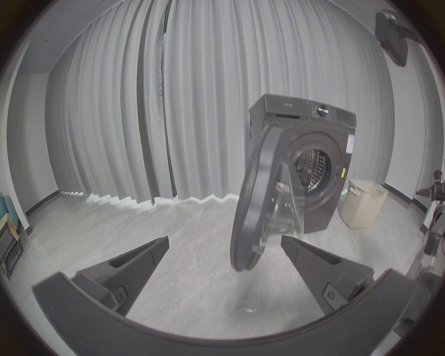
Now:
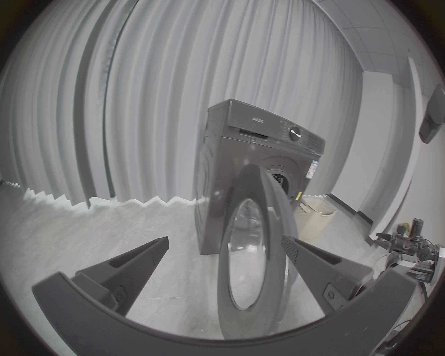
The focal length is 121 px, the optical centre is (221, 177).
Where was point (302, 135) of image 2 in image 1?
[329, 110]
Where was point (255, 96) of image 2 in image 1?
[286, 92]
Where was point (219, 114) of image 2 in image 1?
[258, 108]
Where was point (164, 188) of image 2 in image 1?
[219, 185]
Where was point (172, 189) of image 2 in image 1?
[226, 186]
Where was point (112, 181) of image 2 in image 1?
[174, 181]
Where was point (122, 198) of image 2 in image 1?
[183, 196]
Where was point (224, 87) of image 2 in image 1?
[257, 90]
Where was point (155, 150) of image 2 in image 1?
[210, 152]
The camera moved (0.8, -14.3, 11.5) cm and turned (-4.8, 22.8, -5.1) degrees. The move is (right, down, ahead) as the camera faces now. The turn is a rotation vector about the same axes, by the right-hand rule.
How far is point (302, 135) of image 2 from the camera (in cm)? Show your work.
In image 1: (329, 110)
Lens distortion: too large to triangulate
Estimated depth ~ 46.5 cm
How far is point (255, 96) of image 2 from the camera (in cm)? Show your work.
In image 1: (286, 92)
Lens distortion: too large to triangulate
Estimated depth ~ 83.8 cm
